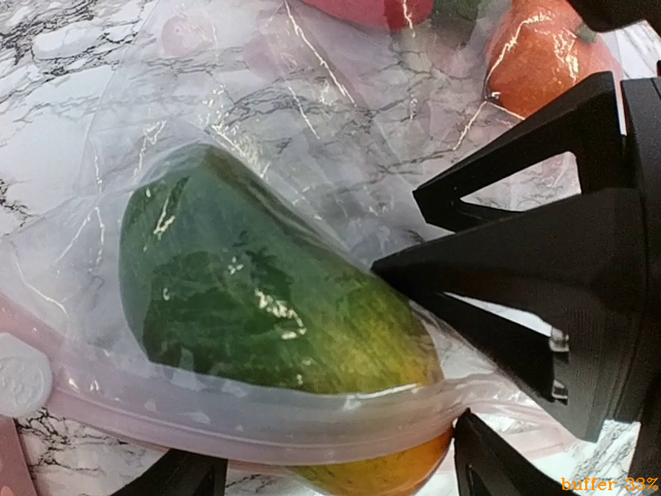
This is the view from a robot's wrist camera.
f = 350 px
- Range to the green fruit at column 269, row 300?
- 7.4 cm
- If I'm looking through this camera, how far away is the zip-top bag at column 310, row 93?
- 13.3 cm
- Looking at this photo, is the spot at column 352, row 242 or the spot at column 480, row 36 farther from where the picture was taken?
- the spot at column 480, row 36
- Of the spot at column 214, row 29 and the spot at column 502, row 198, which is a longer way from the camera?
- the spot at column 502, row 198
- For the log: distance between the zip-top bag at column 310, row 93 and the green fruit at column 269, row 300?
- 9.6 cm
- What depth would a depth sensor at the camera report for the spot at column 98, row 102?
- 11.0 cm
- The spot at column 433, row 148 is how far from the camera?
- 14.4 cm
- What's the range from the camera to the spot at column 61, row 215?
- 10.2 cm
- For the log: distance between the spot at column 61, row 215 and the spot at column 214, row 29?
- 10.1 cm
